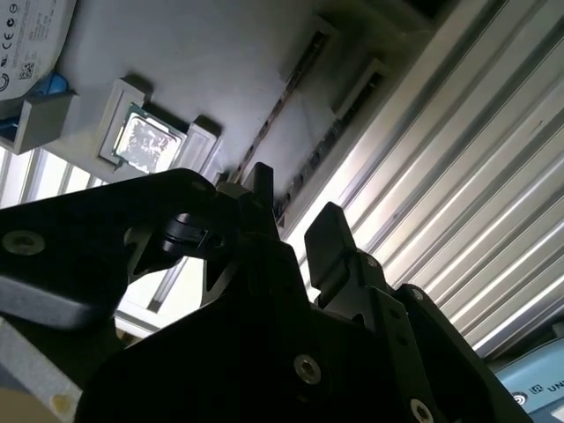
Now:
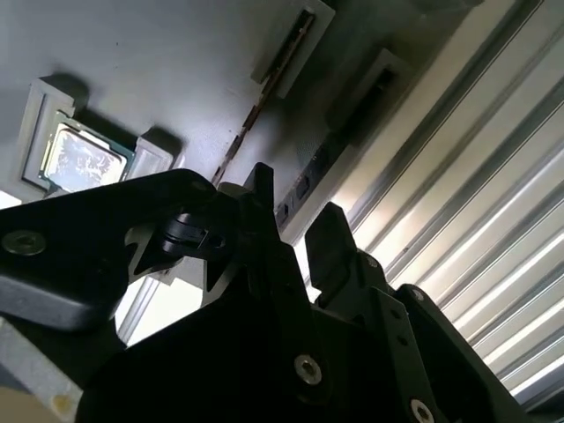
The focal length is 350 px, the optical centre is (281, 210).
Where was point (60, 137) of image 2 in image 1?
[132, 122]
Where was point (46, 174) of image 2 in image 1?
[118, 152]
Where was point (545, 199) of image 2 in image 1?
[500, 172]
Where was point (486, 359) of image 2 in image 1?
[460, 307]
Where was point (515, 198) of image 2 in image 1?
[477, 172]
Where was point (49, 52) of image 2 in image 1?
[126, 59]
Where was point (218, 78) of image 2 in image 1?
[252, 79]
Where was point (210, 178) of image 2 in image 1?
[242, 155]
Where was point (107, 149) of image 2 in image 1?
[167, 132]
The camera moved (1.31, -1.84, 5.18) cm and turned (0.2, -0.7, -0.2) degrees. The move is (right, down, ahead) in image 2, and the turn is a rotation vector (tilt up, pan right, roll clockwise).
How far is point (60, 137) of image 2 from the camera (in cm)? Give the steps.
Same point in image 1: (132, 122)
Lens distortion: small
With the camera's turn undone = (132, 122) rotated by (-0.2, 0.7, 0.2) degrees = (137, 123)
Disparity in x = 137 - 60 = 77 px
Pixels from centre = 137 - 281 = -144 px
Depth = (focal length * move right - pixels from centre * move ahead) / disparity = (350 * 1.31 - (-144) * 5.18) / 77 = (458.5 - (-745.92)) / 77 = 1204.42 / 77 = 15.6 cm
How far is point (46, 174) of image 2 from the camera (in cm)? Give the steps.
Same point in image 1: (118, 152)
Lens distortion: small
With the camera's turn undone = (118, 152) rotated by (-0.2, 0.7, 0.2) degrees = (123, 153)
Disparity in x = 123 - 46 = 77 px
Pixels from centre = 123 - 281 = -158 px
Depth = (focal length * move right - pixels from centre * move ahead) / disparity = (350 * 1.31 - (-158) * 5.18) / 77 = (458.5 - (-818.44)) / 77 = 1276.94 / 77 = 16.6 cm
